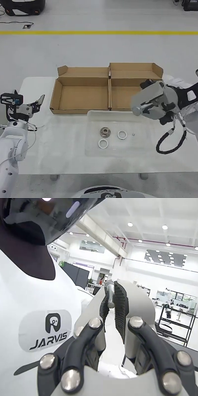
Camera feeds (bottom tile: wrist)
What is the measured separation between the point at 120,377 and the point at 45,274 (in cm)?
43.6

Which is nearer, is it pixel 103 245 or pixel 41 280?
pixel 41 280

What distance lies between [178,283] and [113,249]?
368.3 cm

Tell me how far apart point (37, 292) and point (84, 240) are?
727.1cm

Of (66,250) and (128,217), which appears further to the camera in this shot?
(66,250)

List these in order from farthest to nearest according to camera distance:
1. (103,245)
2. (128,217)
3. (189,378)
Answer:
(103,245), (128,217), (189,378)

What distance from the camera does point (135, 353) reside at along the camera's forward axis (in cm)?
9.0

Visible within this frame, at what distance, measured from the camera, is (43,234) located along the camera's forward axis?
27.9 centimetres

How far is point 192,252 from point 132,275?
10.611 feet

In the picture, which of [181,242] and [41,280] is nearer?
[41,280]

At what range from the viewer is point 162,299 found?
20.752ft

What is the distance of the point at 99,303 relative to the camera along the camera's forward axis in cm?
11.1

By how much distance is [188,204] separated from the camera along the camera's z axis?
3.531 m

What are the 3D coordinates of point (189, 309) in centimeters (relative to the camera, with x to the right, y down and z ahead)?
(427.0, 66.3, 581.8)

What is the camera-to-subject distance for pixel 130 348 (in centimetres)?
9.2

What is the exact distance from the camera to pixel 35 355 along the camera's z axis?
0.226 m

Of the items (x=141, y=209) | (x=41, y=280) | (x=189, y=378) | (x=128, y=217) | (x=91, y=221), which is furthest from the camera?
(x=91, y=221)

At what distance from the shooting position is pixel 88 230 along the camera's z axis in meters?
5.952

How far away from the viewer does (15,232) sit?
0.259 metres

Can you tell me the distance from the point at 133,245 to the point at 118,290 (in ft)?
24.742

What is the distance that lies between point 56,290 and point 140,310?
20.7cm

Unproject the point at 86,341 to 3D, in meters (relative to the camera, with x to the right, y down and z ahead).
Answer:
(-0.008, 0.025, 0.080)

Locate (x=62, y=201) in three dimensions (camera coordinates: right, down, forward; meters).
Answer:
(-0.068, -0.171, 0.242)
